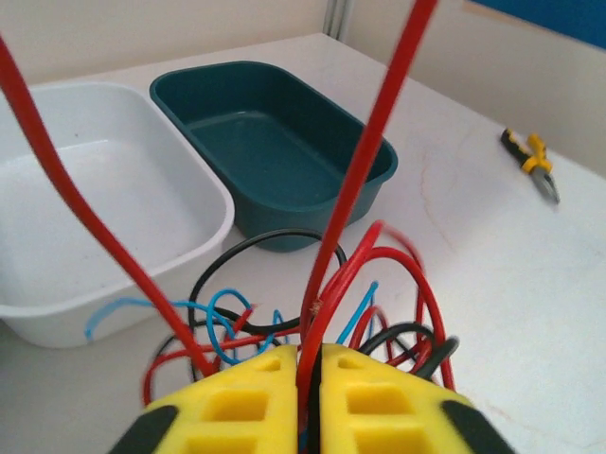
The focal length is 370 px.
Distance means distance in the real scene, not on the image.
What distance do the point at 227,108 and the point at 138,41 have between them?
0.192 meters

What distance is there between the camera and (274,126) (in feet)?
1.510

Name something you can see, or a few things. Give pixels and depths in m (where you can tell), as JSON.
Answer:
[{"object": "counter", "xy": [492, 265], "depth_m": 0.356}, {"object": "red strand", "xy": [369, 161]}, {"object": "teal tray", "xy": [248, 68], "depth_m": 0.437}]

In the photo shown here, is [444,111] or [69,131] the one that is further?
[444,111]

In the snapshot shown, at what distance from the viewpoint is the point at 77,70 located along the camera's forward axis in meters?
0.482

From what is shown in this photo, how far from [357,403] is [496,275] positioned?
324mm

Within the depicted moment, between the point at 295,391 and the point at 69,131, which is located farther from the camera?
the point at 69,131

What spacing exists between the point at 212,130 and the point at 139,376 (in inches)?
11.38

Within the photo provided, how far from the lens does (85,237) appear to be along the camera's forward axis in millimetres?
299

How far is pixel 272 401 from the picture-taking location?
0.066m

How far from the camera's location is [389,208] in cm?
39.1

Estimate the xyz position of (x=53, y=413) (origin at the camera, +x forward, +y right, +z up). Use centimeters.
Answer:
(21.2, -14.4, -10.8)

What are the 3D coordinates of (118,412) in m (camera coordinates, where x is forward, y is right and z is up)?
(0.218, -0.109, -0.110)

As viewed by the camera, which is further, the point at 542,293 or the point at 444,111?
the point at 444,111

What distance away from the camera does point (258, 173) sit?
0.392 meters

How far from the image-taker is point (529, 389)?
0.888 feet

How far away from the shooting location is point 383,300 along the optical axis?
0.307 meters

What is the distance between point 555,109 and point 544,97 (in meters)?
0.024
